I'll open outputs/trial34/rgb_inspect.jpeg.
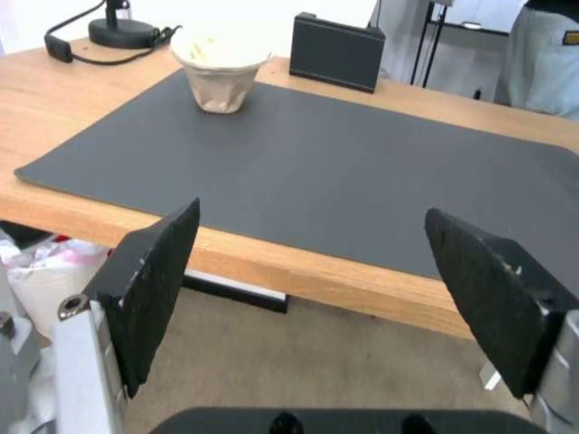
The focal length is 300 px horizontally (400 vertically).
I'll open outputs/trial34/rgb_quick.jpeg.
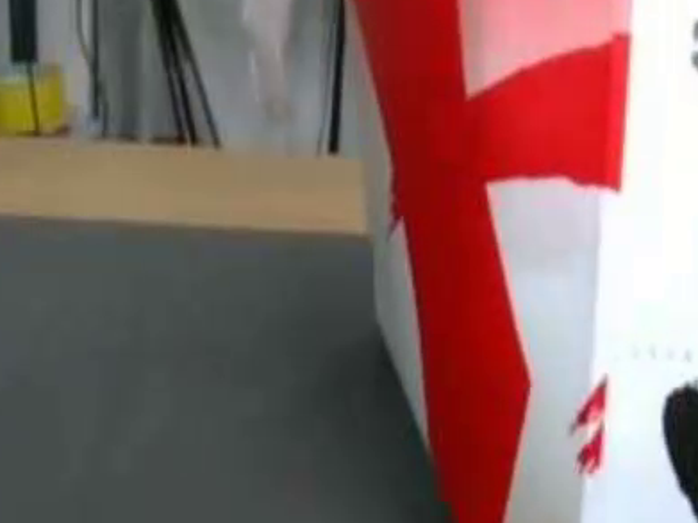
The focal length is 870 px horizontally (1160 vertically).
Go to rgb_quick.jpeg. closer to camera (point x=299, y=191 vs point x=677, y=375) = point x=677, y=375
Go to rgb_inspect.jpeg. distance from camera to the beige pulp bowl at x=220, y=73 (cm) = 36.6
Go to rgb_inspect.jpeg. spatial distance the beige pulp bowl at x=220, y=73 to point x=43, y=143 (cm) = 19.7
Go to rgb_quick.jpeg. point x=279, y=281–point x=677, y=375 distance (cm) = 36.0
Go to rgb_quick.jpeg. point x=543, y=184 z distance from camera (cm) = 25.6
